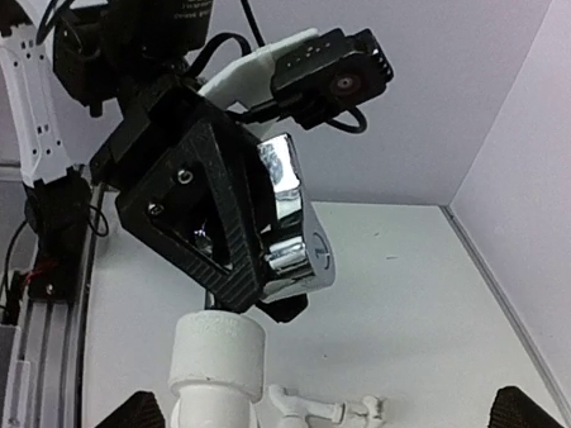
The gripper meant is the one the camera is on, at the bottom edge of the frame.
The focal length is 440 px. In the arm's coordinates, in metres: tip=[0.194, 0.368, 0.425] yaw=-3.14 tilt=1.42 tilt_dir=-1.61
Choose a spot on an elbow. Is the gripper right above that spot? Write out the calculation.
Elbow: pixel (215, 391)
Where the gripper would land: below the image
Offset right in the image ≈ -0.029 m
Offset up in the image ≈ 0.026 m
Image right, in the arm's axes = (cos(yaw), sin(yaw)) = (cos(-3.14), sin(-3.14)) = (-1.000, -0.002)
Image up, in the arm's axes = (-sin(yaw), cos(yaw)) = (0.002, -1.000)
Move = offset right · image right + offset up · image up = -0.029 · (-1.000, -0.002) + 0.026 · (0.002, -1.000) = (0.029, -0.026) m
Target = tip + move = (0.194, 0.368) + (0.029, -0.026) = (0.223, 0.342) m
Length of the move = √(0.029² + (-0.026)²) = 0.039 m
Lined up (within 0.02 m)? 0.039 ≥ 0.02, so no
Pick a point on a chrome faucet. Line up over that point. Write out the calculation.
Chrome faucet: pixel (289, 231)
Where the gripper would land: below the image
Offset right in the image ≈ -0.013 m
Offset up in the image ≈ 0.087 m
Image right, in the arm's axes = (cos(yaw), sin(yaw)) = (cos(-3.14), sin(-3.14)) = (-1.000, -0.002)
Image up, in the arm's axes = (-sin(yaw), cos(yaw)) = (0.002, -1.000)
Move = offset right · image right + offset up · image up = -0.013 · (-1.000, -0.002) + 0.087 · (0.002, -1.000) = (0.013, -0.087) m
Target = tip + move = (0.194, 0.368) + (0.013, -0.087) = (0.207, 0.281) m
Length of the move = √(0.013² + (-0.087)²) = 0.088 m
Lined up before the move (within 0.02 m)? 0.088 ≥ 0.02, so no
